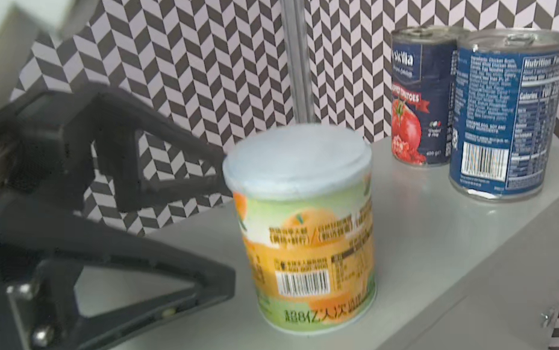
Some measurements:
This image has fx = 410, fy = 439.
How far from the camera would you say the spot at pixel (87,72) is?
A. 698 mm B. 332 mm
A. 698 mm
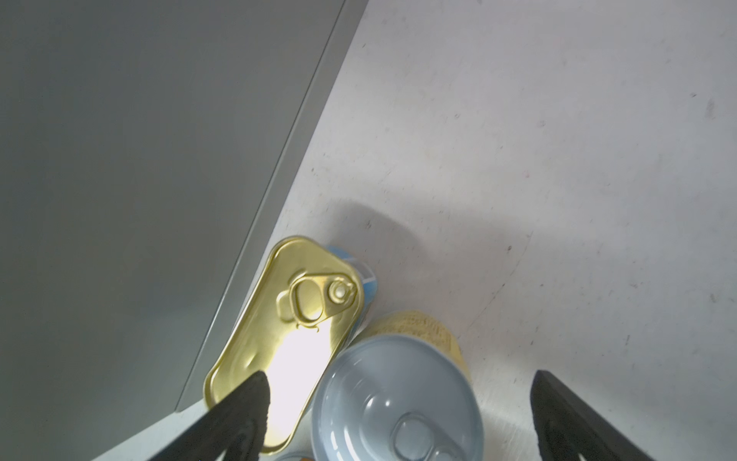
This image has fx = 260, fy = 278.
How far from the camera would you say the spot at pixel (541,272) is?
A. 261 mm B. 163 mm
B. 163 mm
